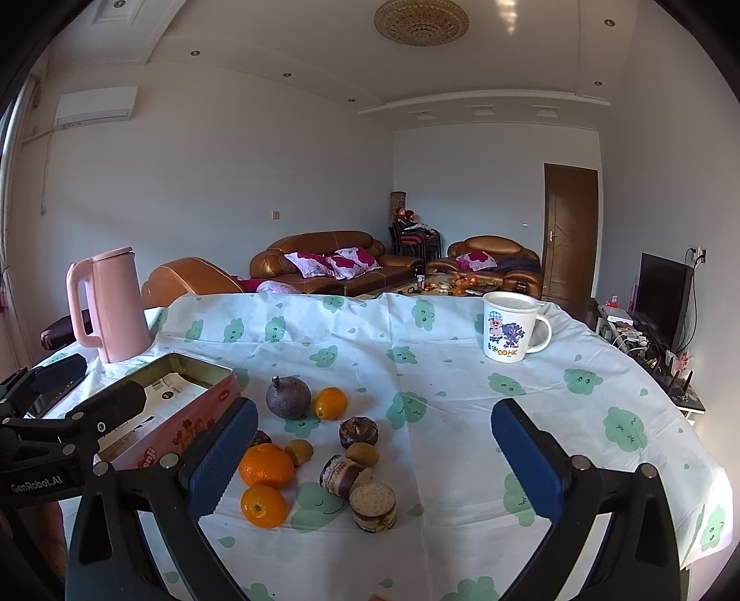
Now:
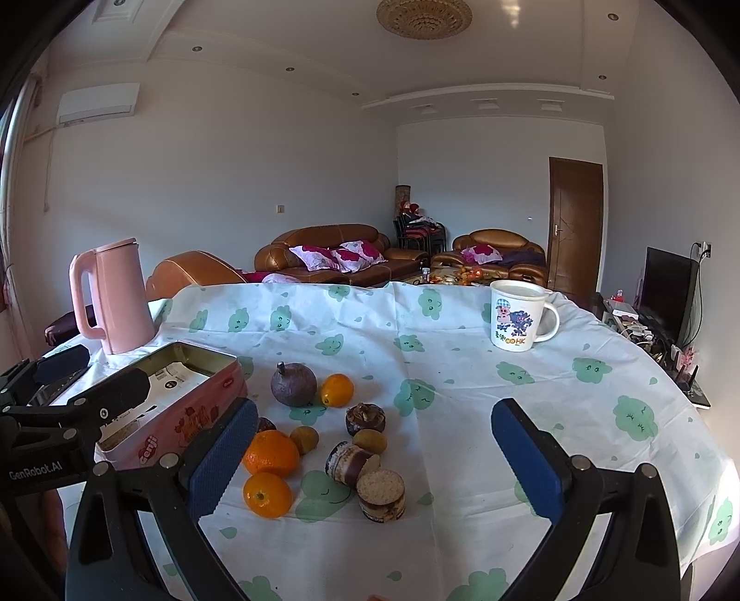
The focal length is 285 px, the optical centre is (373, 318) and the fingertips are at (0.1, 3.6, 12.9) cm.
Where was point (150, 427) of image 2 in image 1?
[148, 440]
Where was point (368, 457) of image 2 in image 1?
[360, 471]
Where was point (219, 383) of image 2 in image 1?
[215, 396]
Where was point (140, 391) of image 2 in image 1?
[137, 405]
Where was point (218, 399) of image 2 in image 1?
[214, 411]
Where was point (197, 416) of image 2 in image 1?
[194, 428]
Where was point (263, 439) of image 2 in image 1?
[258, 453]
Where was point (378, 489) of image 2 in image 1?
[369, 501]
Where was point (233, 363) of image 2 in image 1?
[229, 375]
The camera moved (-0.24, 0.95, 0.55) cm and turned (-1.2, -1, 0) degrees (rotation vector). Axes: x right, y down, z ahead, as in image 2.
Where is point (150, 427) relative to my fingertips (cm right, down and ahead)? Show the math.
Same point in image 1: (148, 440)
Lens distortion: too large to triangulate
Depth by eye ≈ 18.0 cm
Right of the camera ≈ -19.8 cm
Down from the camera ≈ 9.7 cm
From the fingertips = (right, down, depth) - fingertips = (-19.8, 9.7, 18.0) - (0.1, 3.6, 12.9) = (-19.9, 6.1, 5.1) cm
Is that point where the fingertips would close? no
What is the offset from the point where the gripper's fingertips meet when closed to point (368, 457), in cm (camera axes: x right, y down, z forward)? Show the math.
Same point in image 1: (360, 471)
Lens distortion: too large to triangulate
Depth by eye ≈ 19.2 cm
Right of the camera ≈ -0.4 cm
Down from the camera ≈ 10.3 cm
From the fingertips = (right, down, depth) - fingertips = (-0.4, 10.3, 19.2) - (0.1, 3.6, 12.9) = (-0.5, 6.7, 6.3) cm
Is that point where the fingertips would close? no
